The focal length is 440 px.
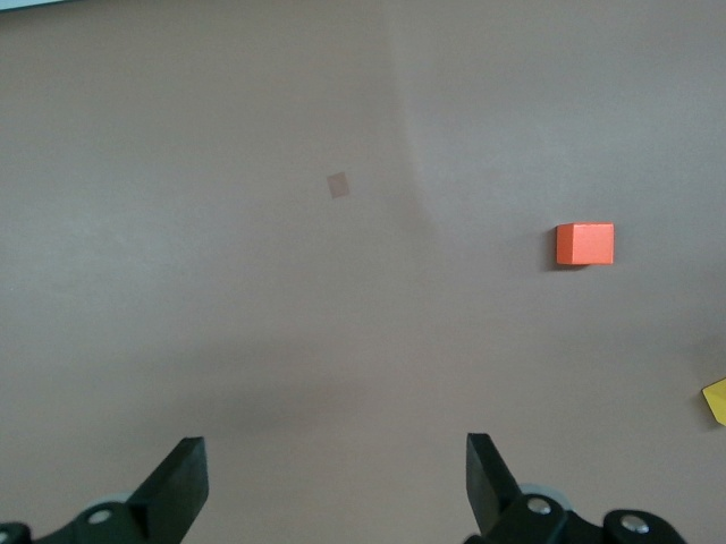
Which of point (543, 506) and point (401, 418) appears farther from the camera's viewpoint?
point (401, 418)

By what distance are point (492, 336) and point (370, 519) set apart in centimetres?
29.8

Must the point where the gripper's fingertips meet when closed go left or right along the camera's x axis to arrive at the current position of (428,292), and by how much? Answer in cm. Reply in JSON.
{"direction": "right", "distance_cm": 9.0}

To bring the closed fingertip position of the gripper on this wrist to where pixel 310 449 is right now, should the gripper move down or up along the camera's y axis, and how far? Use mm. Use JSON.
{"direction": "down", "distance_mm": 168}

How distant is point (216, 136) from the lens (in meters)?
0.564

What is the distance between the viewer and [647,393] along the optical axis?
0.570 m

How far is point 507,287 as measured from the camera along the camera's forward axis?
0.567 m

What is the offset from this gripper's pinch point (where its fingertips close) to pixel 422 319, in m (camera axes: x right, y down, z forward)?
(0.083, -0.008, 0.407)

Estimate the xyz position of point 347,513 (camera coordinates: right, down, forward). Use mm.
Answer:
(-26, 320, 590)

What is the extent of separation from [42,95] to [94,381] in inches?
14.99

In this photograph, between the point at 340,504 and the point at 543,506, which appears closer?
the point at 543,506

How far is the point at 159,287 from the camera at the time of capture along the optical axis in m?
0.577

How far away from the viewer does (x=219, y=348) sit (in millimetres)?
581

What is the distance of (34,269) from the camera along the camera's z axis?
58.0 cm

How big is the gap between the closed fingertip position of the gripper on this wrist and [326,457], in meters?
0.460

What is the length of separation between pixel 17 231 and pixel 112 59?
0.260 meters

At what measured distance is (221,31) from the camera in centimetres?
55.5

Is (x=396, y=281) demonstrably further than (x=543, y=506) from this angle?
Yes

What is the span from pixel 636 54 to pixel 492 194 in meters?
0.248

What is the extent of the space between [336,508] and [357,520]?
0.034 m

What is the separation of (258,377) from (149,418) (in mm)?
160

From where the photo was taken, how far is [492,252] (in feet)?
1.852

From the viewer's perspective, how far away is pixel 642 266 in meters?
0.561

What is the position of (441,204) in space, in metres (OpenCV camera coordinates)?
(0.096, -0.093, 0.562)

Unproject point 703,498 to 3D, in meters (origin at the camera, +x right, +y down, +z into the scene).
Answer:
(0.445, 0.292, 0.577)
